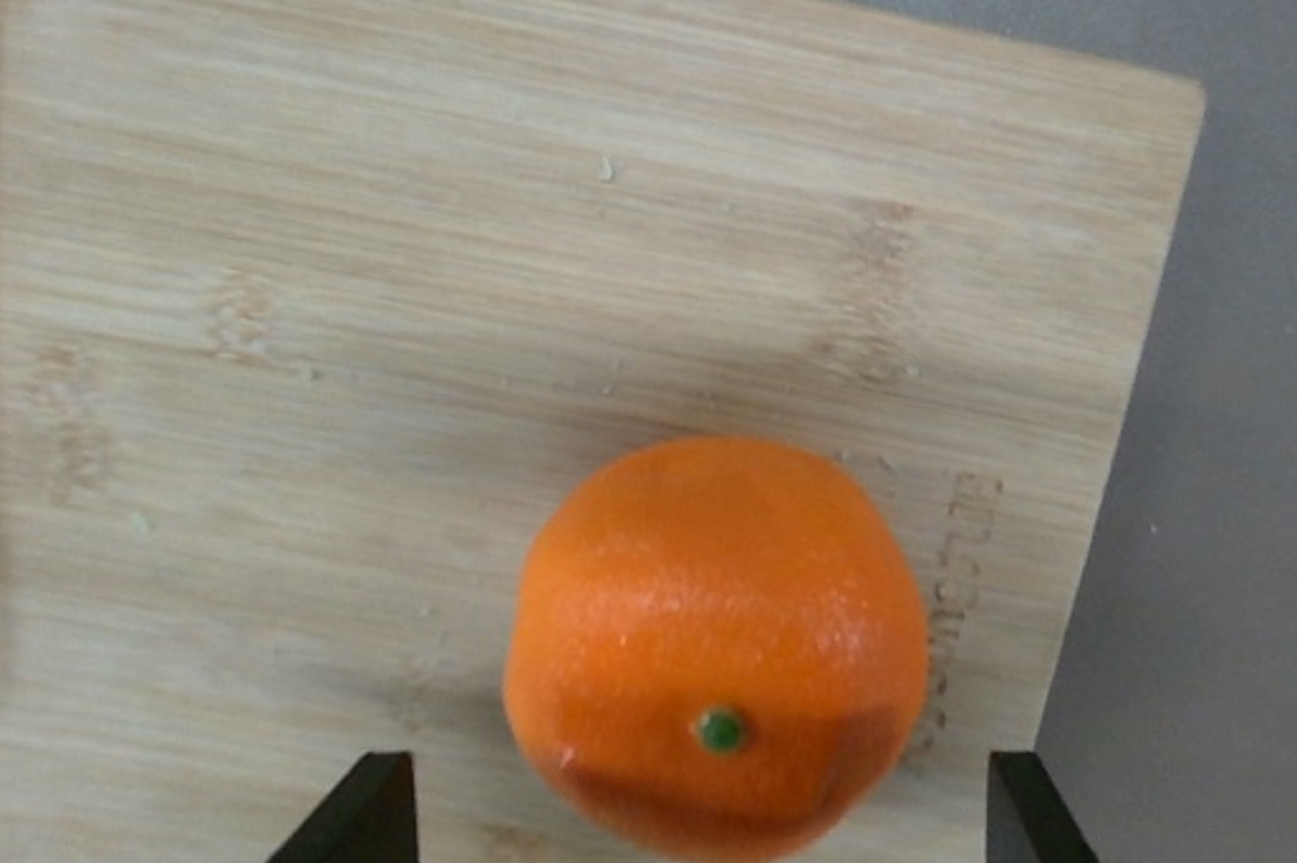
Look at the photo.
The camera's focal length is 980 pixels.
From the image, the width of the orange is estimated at 2.8 inches.
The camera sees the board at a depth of 7.6 inches.
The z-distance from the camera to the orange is 5.9 inches.
